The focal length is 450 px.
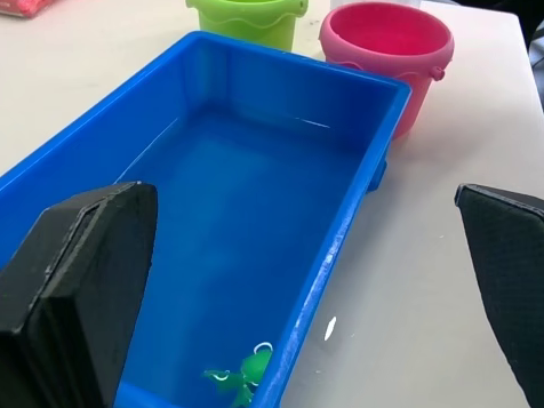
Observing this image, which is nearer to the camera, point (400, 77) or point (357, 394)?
point (357, 394)

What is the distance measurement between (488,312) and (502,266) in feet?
0.038

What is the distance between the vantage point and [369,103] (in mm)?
321

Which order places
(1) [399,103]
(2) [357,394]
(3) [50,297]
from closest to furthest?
(3) [50,297] → (2) [357,394] → (1) [399,103]

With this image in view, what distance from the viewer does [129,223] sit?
0.079 m

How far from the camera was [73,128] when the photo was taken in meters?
0.251

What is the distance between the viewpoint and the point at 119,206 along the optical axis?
0.074m

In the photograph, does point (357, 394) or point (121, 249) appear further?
point (357, 394)

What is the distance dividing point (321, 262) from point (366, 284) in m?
0.096

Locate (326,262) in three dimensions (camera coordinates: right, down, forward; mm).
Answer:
(21, 23, 172)

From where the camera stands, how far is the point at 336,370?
8.47 inches

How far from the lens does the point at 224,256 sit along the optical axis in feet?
0.849

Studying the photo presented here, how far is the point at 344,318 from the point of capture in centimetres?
23.8

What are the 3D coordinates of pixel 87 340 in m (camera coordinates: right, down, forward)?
(-0.025, 0.019, 0.060)

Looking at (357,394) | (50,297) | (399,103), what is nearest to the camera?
(50,297)

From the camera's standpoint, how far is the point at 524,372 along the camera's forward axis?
0.241 feet

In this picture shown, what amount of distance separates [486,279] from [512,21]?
0.630 metres

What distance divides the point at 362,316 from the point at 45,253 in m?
0.204

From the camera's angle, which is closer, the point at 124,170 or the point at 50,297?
the point at 50,297

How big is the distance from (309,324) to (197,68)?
0.850ft

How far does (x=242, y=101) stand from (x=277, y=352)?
26.4cm

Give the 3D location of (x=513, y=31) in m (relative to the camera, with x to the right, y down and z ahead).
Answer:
(0.307, -0.219, 0.565)

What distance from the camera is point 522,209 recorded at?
74 millimetres
